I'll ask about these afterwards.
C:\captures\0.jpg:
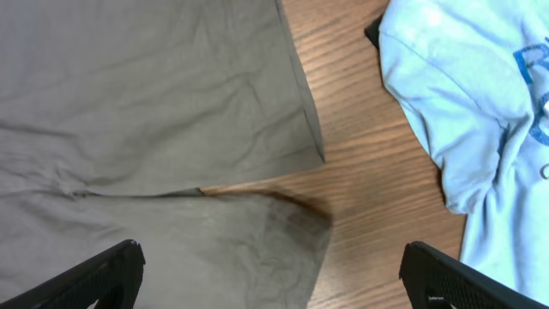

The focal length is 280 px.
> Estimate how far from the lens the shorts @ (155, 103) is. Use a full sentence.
The shorts @ (155, 103) are at a depth of 30.9 centimetres.
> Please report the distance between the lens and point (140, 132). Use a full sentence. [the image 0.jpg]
Relative to the camera, point (140, 132) sits at a depth of 31.3 centimetres.
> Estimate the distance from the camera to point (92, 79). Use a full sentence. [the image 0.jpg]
Relative to the camera, point (92, 79) sits at a depth of 31.4 centimetres.
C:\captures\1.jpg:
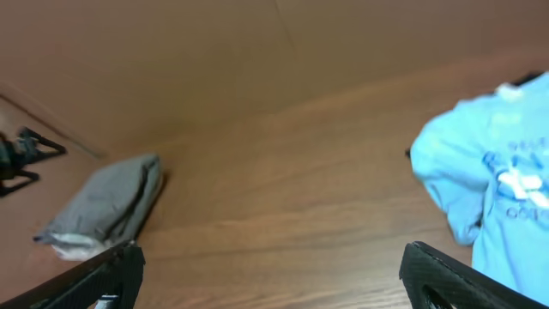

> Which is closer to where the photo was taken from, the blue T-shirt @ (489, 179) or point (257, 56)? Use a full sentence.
Looking at the blue T-shirt @ (489, 179) and point (257, 56), what sits nearer the lens is the blue T-shirt @ (489, 179).
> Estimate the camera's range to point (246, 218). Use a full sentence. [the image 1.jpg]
Point (246, 218) has a depth from the camera of 62.5 centimetres.
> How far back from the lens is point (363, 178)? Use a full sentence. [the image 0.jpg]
Point (363, 178) appears at a camera distance of 29.3 centimetres.
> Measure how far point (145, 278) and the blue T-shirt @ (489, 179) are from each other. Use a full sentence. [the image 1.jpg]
The segment joining point (145, 278) and the blue T-shirt @ (489, 179) has a length of 70.2 centimetres.
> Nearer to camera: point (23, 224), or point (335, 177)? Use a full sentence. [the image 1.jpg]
From the camera's viewpoint, the closer of point (23, 224) and point (335, 177) is point (335, 177).
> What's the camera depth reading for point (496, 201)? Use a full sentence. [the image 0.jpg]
Judging by eye, point (496, 201) is 27.0 centimetres from the camera.
